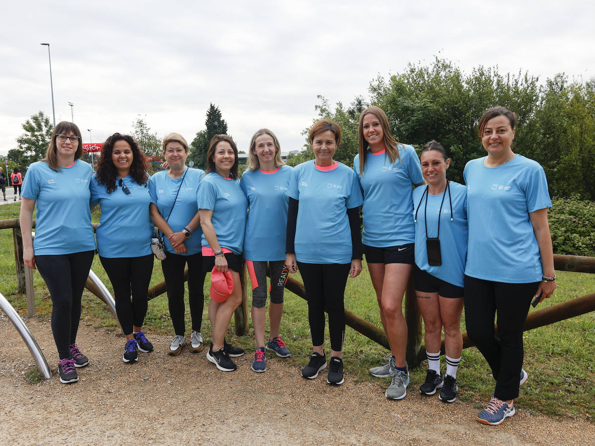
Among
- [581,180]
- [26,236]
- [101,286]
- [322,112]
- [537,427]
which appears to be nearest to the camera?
[537,427]

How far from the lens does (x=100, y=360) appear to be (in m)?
3.97

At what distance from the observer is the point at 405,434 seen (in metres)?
2.78

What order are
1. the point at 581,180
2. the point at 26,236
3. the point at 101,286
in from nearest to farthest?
the point at 26,236, the point at 101,286, the point at 581,180

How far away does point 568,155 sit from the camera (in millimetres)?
23266

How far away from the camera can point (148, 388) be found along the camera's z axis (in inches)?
135

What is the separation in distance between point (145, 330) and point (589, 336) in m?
4.94

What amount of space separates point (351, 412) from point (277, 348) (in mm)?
1165

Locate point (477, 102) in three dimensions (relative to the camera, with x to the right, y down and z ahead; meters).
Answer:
(9.91, -6.62, 23.44)

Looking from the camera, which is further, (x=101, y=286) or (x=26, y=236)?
(x=101, y=286)

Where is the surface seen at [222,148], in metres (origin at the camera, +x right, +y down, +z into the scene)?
(-0.67, -0.67, 3.74)

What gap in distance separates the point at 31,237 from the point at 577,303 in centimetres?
426

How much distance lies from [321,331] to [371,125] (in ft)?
5.76

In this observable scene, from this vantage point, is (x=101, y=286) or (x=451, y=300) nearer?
(x=451, y=300)

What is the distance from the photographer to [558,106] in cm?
2412

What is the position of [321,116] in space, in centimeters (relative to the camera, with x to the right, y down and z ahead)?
(171, -758, 2983)

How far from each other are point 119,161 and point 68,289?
3.93ft

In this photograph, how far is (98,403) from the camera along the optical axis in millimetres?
3180

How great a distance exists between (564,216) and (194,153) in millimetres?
51632

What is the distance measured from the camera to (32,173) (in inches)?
133

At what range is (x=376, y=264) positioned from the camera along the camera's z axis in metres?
3.32

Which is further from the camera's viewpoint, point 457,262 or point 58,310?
point 58,310

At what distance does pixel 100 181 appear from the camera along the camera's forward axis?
12.3 feet
